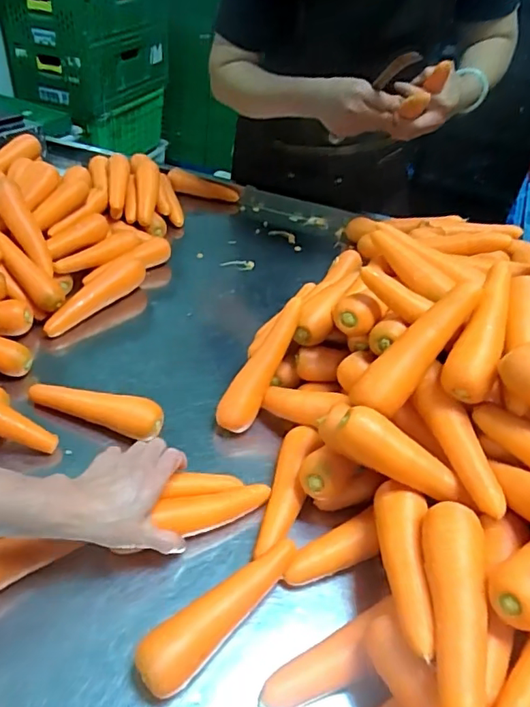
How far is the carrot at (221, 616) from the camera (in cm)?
47.1
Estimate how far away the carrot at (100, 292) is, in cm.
83.4
